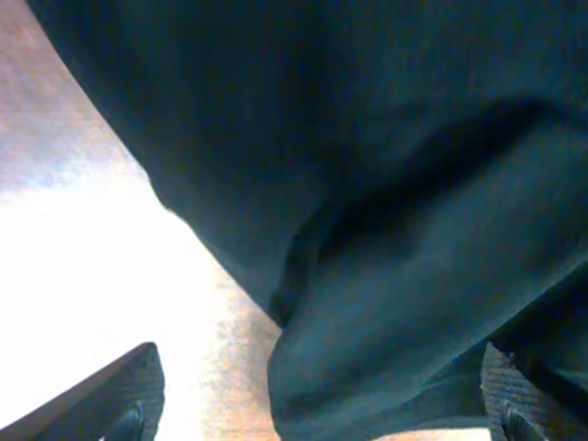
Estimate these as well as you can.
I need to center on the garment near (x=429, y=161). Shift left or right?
right
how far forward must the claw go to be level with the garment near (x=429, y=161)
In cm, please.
3.8
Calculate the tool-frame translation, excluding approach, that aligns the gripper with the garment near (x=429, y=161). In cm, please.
3.0 right, then 3.8 up
